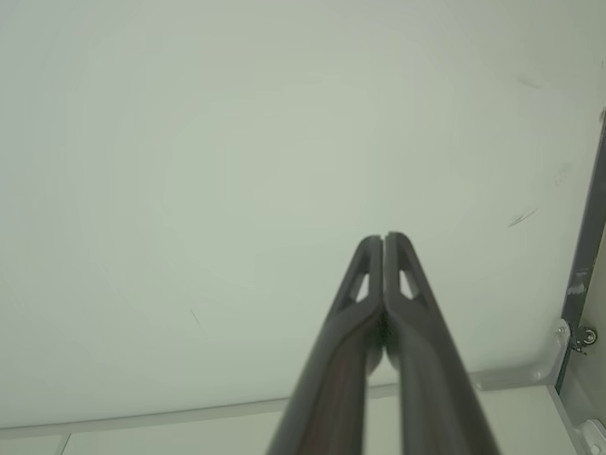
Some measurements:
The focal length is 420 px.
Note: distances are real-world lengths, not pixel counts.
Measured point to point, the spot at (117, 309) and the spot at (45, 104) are 389 millimetres apart.
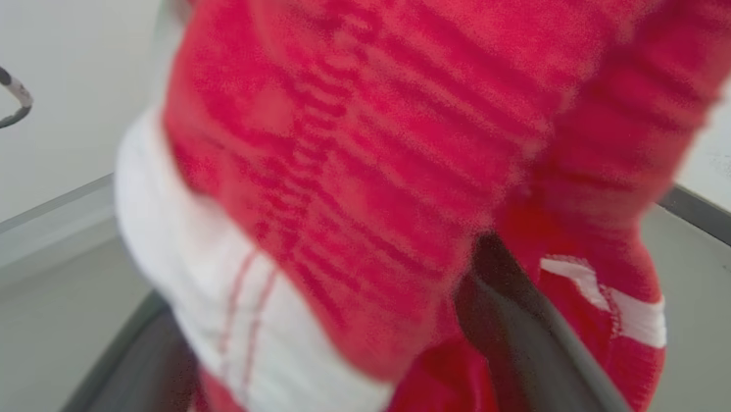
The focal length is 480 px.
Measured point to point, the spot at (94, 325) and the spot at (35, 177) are 236 millimetres apart.
